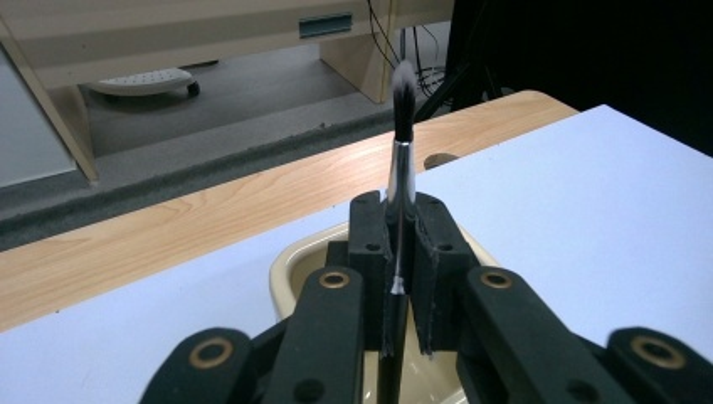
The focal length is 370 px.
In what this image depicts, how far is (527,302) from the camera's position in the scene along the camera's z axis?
0.213ft

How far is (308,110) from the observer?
1617mm

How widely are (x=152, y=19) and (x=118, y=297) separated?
1.09 metres

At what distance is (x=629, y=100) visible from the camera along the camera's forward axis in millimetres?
1056

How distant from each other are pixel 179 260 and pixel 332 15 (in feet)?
4.13

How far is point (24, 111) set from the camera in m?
0.99

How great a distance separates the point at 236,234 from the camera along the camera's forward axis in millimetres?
307

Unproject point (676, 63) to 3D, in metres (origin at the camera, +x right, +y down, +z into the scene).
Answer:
(0.826, -0.355, 0.929)

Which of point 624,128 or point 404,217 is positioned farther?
point 624,128

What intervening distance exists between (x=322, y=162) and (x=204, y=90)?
5.141 feet

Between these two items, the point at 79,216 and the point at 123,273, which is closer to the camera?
the point at 123,273

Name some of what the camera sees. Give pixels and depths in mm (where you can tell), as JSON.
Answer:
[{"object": "cup", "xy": [295, 268], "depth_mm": 138}, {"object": "thin makeup brush", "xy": [401, 160]}]

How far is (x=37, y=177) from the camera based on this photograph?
1.12 metres

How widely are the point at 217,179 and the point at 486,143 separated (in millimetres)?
1051

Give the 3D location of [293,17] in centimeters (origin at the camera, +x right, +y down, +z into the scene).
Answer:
(-21.3, -63.5, 125.2)

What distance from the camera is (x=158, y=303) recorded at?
23.9 cm

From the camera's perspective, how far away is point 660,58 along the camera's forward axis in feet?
3.14

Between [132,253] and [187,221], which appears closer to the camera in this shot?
[132,253]
